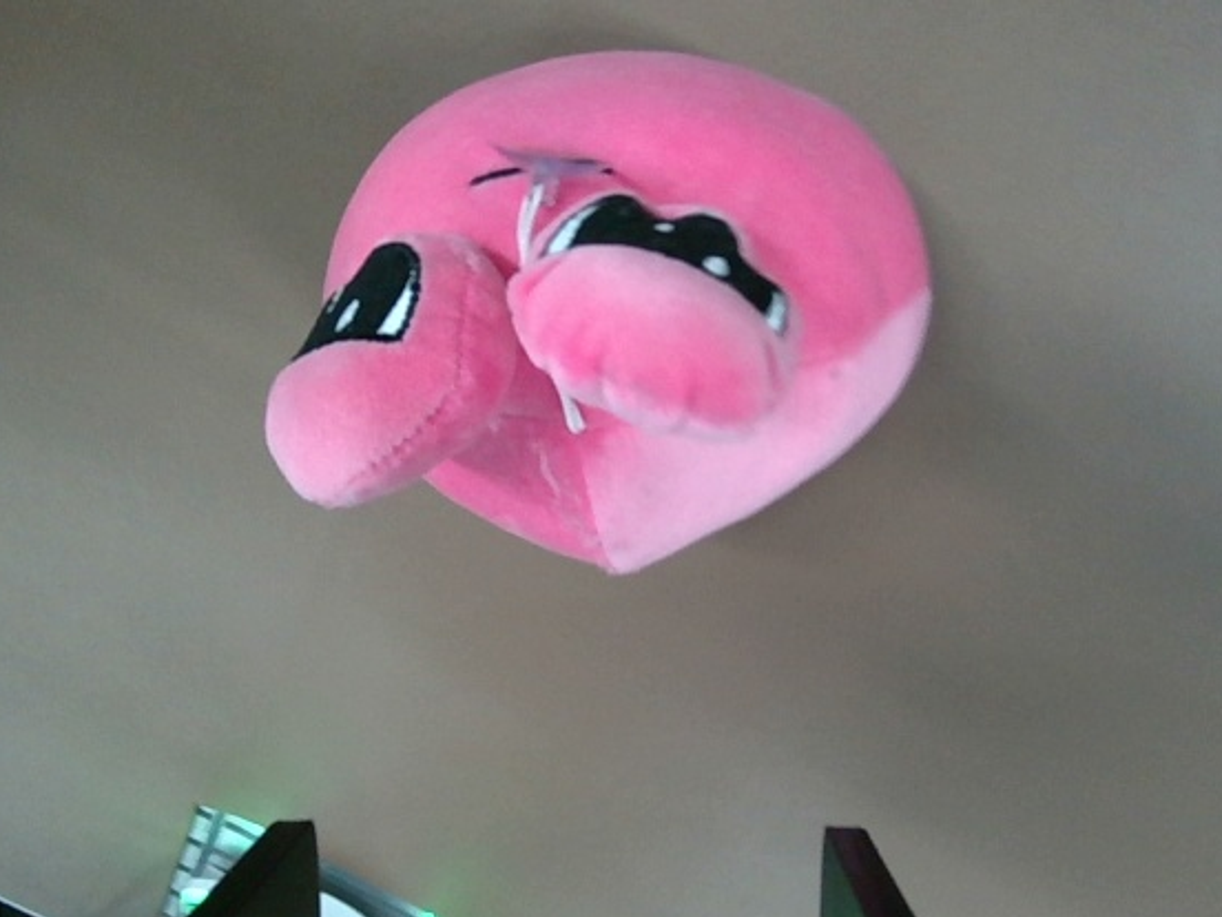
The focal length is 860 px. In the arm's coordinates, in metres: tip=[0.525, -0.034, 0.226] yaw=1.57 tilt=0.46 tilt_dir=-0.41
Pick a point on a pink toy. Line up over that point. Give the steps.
Pink toy: at (627, 286)
Spot straight below the gripper: (706, 403)
Error right in the picture ≈ 0.003 m
Error up in the picture ≈ 0.096 m
Picture right, in the arm's axes = (cos(yaw), sin(yaw)) = (cos(1.57), sin(1.57)) = (0.001, 1.000)
Picture up, in the arm's axes = (-sin(yaw), cos(yaw)) = (-1.000, 0.001)
Move = error right · picture right + error up · picture up = 0.003 · (0.001, 1.000) + 0.096 · (-1.000, 0.001) = (-0.096, 0.003) m
Goal = tip + move = (0.525, -0.034) + (-0.096, 0.003) = (0.429, -0.031) m
Distance to move = √((-0.096)² + 0.003²) = 0.096 m
Lined up to begin with (within 0.02 m)? 0.096 ≥ 0.02, so no
